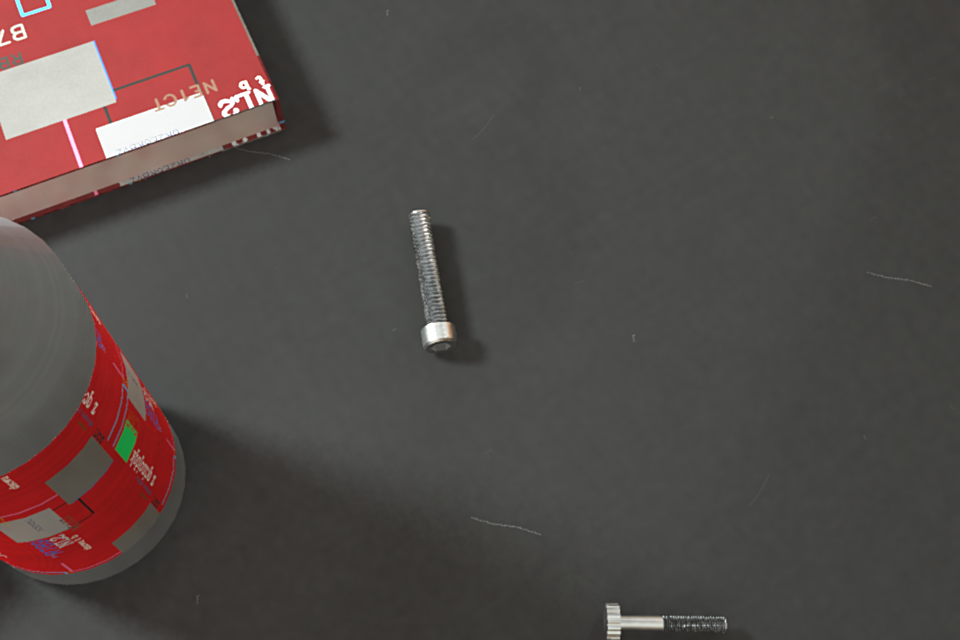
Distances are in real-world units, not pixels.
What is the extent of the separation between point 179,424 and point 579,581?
0.148 m

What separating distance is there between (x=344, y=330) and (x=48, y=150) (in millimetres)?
128

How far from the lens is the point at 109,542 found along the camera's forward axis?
352 mm

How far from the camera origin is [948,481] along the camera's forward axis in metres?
0.395

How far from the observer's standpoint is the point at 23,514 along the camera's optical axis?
1.004 ft

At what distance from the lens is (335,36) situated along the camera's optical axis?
47.2cm

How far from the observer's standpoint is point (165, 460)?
1.195 feet

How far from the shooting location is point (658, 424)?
1.319 feet

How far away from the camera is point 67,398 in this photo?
0.282 metres

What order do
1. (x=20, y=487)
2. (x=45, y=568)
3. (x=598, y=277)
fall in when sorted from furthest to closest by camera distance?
1. (x=598, y=277)
2. (x=45, y=568)
3. (x=20, y=487)

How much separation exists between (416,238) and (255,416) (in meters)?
0.087

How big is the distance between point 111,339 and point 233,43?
16.7 centimetres

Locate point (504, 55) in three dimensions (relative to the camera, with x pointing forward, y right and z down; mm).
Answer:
(469, 10, -108)

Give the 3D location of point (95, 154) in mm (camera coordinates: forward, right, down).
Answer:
(422, -141, -61)

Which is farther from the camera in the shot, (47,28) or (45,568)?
(47,28)

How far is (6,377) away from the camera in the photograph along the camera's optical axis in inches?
10.36

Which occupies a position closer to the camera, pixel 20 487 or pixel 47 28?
pixel 20 487

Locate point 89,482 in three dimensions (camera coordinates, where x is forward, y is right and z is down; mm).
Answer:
(315, -107, 45)

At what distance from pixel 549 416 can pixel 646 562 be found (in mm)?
60

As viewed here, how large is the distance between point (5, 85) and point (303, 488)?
0.636ft

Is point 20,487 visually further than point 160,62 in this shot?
No

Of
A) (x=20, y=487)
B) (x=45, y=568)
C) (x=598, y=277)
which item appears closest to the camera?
(x=20, y=487)

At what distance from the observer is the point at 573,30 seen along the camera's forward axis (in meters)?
0.475
